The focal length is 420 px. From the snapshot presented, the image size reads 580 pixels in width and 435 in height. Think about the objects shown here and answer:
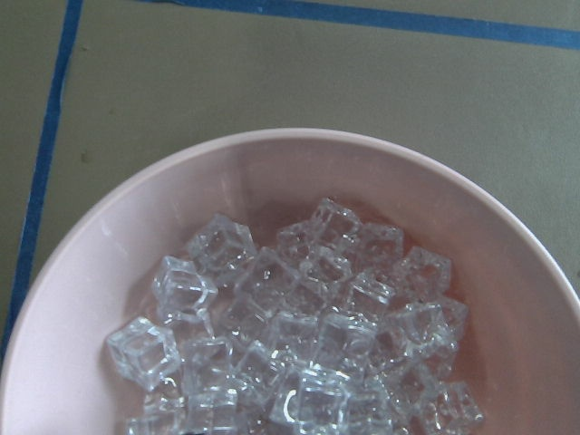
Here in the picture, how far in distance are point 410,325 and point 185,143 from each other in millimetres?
160

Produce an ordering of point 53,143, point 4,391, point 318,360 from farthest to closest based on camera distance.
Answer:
point 53,143, point 318,360, point 4,391

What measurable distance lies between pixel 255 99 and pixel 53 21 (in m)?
0.136

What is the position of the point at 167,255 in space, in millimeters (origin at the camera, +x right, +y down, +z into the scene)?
(-59, 18, 198)

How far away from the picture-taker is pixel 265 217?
0.669 feet

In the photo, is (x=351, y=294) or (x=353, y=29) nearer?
(x=351, y=294)

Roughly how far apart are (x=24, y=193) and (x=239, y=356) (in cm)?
17.0

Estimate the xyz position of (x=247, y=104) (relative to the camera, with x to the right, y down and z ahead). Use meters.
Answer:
(-0.025, -0.065, 0.246)

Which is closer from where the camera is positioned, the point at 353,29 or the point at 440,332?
the point at 440,332

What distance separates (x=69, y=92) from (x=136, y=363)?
0.169 metres

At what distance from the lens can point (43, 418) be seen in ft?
0.519

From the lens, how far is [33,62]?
0.843ft

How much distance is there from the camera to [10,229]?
0.832 ft

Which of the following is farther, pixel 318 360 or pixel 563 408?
pixel 318 360

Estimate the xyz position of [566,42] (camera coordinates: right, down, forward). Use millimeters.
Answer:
(154, -97, 233)

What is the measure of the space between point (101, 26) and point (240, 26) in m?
0.086

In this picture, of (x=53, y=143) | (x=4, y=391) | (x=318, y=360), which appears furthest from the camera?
(x=53, y=143)

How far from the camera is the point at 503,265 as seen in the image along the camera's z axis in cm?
15.5

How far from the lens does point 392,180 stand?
6.20 inches

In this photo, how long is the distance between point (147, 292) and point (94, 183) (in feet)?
0.296

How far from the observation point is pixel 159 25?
0.252 meters

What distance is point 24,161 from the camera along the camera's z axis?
10.04 inches

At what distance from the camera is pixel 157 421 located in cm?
19.3
